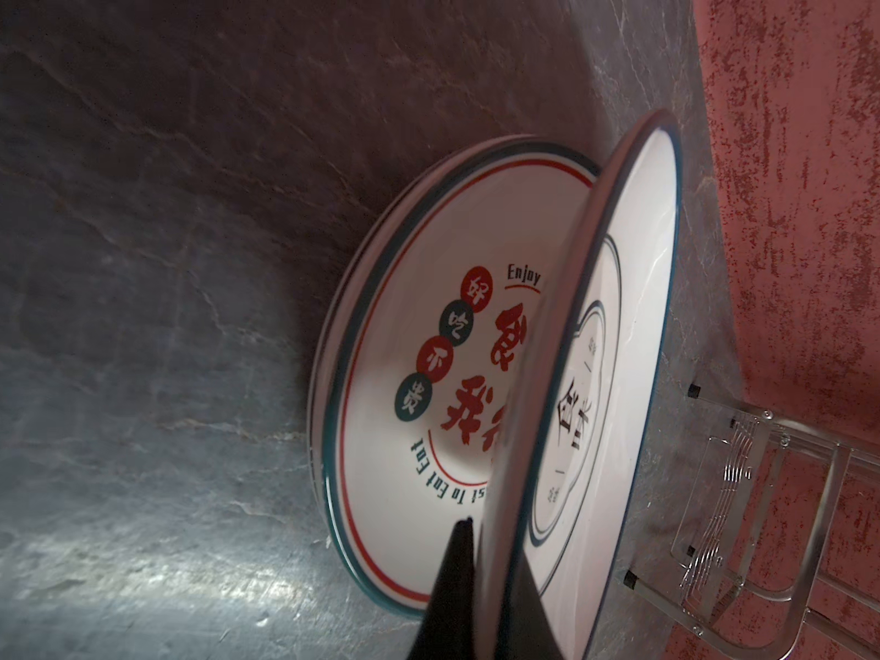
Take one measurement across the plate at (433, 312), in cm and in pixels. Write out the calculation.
True size ≈ 14.3 cm
Edge pixels: (350, 572), (497, 140)
Apparent size = √((497 − 350)² + (572 − 140)²) = 456 px
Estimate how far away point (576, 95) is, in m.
0.20
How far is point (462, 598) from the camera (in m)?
0.07
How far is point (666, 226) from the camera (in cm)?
18.5
